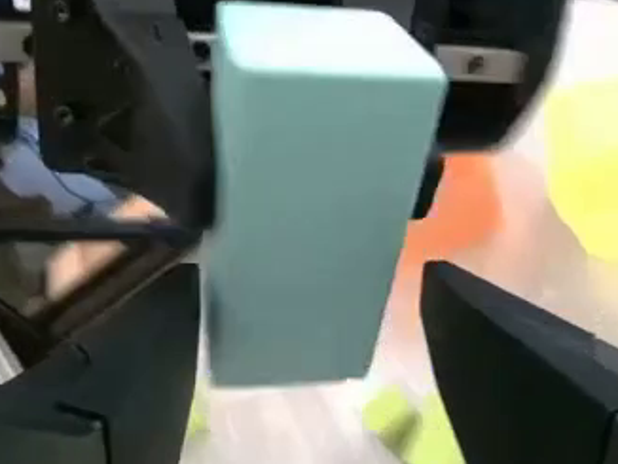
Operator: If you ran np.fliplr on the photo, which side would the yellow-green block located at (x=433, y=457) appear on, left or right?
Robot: left
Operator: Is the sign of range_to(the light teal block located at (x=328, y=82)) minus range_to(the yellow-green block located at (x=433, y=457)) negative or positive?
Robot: negative
